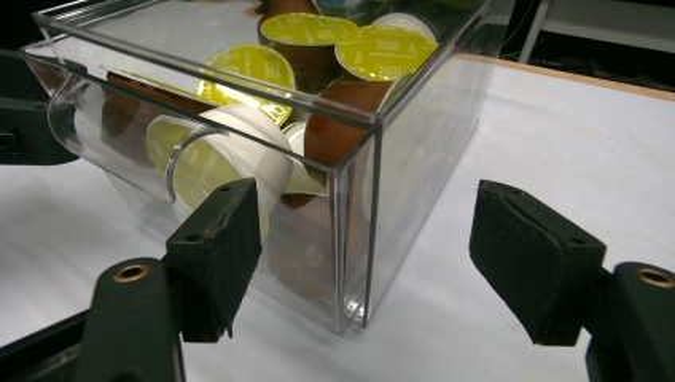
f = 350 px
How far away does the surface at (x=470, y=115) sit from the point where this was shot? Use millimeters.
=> Approx. 213 millimeters
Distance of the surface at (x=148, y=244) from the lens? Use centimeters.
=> Approx. 19 centimeters
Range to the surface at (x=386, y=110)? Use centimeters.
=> Approx. 8 centimeters
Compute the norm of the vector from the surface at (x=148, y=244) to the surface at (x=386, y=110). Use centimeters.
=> Approx. 17 centimeters
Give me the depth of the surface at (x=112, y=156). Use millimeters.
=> Approx. 138 millimeters
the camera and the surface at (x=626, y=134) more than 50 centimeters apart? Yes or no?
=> No
